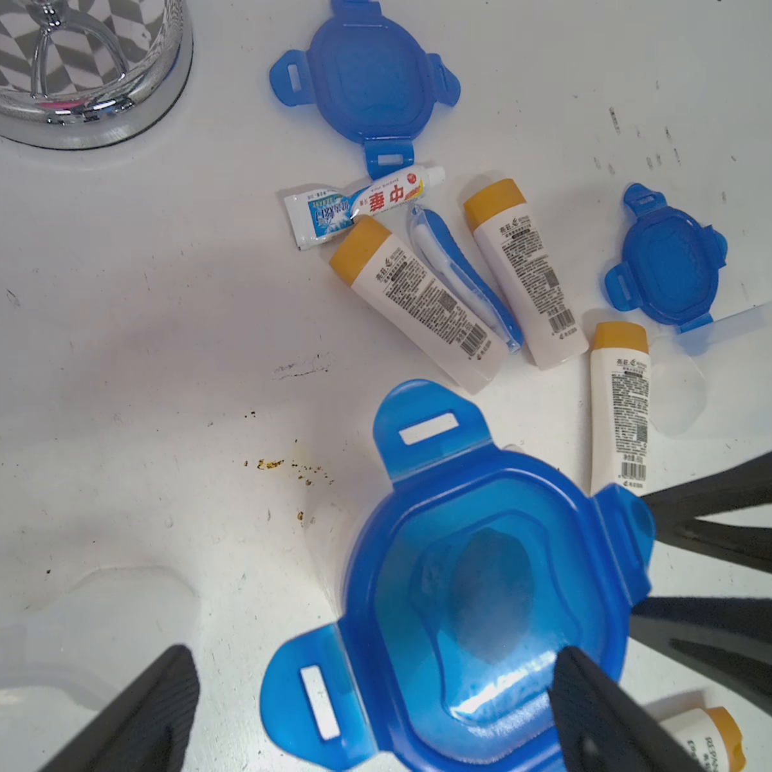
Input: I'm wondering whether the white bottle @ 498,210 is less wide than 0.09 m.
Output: yes
